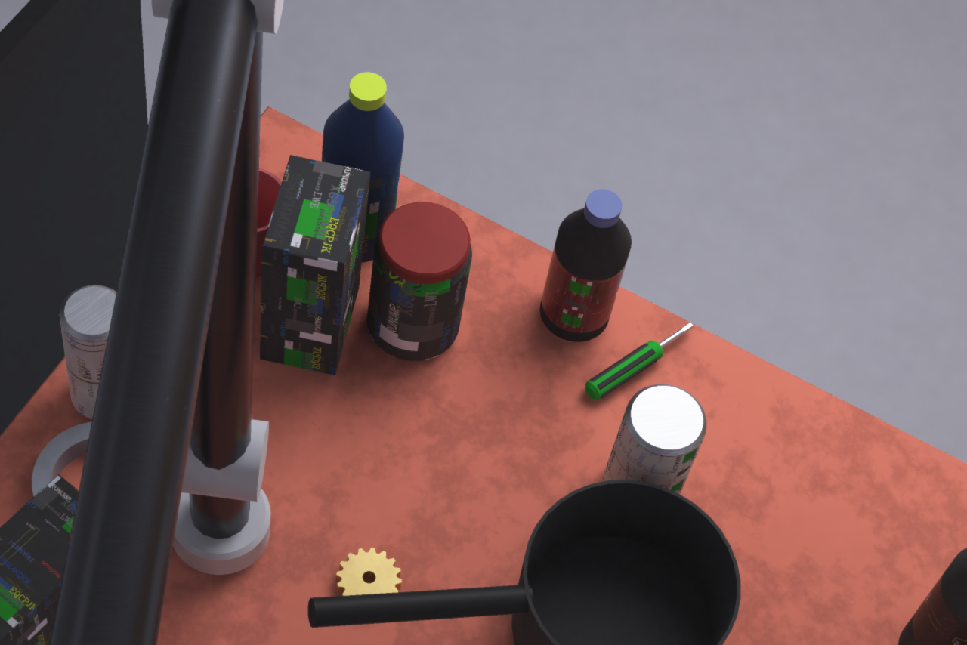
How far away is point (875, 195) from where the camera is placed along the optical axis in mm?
2698

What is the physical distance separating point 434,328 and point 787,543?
1.144 ft

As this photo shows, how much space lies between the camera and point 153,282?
3.108 ft

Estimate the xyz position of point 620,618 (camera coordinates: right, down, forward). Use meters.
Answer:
(0.111, 0.241, 1.581)

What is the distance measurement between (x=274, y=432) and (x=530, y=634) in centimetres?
29.5

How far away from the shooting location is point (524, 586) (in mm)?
1487

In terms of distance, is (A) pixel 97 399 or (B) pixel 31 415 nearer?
(A) pixel 97 399

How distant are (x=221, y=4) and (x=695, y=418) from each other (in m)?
0.65

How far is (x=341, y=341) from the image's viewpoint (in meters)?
1.66

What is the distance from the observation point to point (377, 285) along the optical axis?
1627 mm

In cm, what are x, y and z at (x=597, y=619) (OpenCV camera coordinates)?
(9.3, 24.1, 157.9)

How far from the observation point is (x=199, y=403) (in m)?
1.39

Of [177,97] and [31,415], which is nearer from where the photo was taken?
[177,97]

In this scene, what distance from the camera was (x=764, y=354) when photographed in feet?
8.33

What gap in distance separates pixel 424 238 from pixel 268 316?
0.478 ft

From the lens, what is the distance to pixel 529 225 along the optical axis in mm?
2608

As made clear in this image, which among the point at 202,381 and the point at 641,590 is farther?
the point at 641,590
